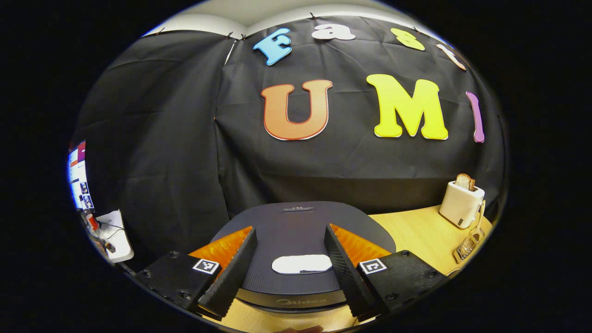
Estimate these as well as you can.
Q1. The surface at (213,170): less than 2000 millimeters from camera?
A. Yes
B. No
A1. A

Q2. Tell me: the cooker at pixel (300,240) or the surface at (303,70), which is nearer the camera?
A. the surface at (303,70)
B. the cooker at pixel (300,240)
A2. B

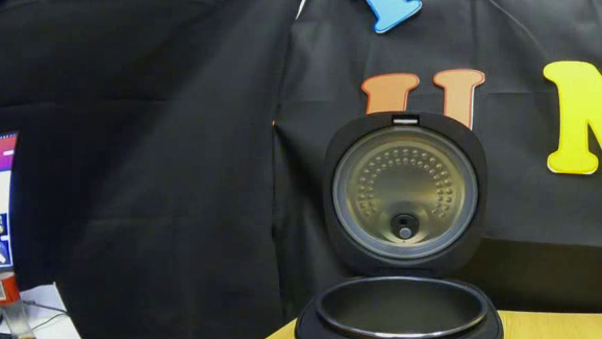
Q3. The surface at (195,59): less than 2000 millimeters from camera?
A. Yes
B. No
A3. A

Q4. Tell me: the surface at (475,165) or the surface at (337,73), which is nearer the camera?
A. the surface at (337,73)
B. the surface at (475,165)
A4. B

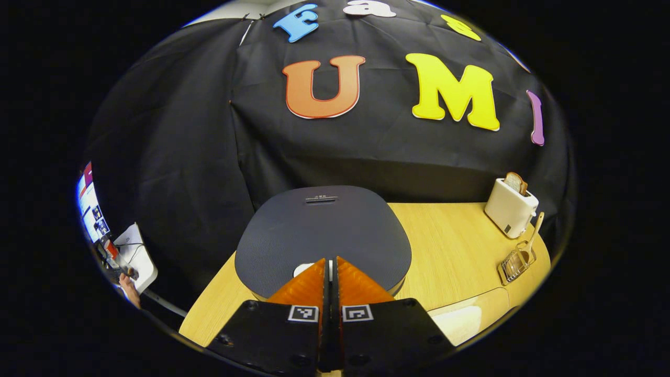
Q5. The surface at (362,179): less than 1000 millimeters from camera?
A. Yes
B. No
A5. A

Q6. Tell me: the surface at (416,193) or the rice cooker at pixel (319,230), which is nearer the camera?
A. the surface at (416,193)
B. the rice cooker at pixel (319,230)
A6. B

